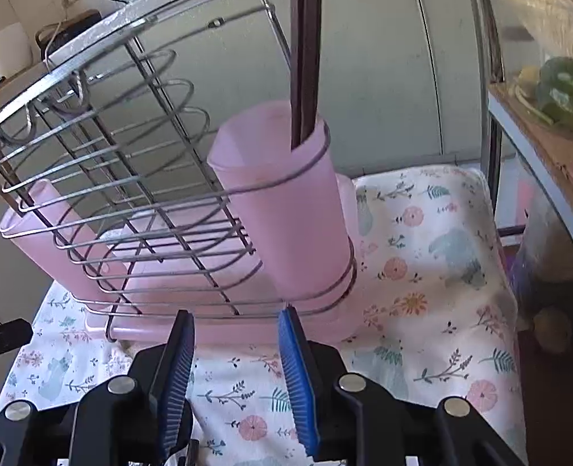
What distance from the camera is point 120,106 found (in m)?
1.01

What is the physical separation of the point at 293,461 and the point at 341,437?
0.544 ft

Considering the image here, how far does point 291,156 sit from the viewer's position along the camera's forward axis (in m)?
0.15

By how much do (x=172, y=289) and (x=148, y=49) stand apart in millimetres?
871

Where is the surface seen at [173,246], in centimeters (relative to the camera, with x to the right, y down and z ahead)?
(-11.1, 1.3, 33.4)

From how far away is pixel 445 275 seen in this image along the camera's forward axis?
25.2 centimetres

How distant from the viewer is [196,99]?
3.221 feet

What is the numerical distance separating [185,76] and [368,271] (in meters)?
0.88

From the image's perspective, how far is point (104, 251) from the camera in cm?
28.8

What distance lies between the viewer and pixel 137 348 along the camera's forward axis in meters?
0.30

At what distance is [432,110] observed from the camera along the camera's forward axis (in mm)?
931

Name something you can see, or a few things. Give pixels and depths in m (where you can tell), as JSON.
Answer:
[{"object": "metal pole", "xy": [485, 15], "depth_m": 0.349}, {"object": "rack", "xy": [127, 163]}]

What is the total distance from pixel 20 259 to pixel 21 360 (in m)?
0.64

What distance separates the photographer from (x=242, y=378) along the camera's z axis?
255mm

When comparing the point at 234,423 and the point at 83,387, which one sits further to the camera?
the point at 83,387

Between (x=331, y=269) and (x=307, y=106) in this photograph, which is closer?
(x=307, y=106)

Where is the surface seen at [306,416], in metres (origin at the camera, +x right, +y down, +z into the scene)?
(0.006, 0.044, 0.077)

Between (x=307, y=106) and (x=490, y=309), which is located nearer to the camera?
(x=307, y=106)
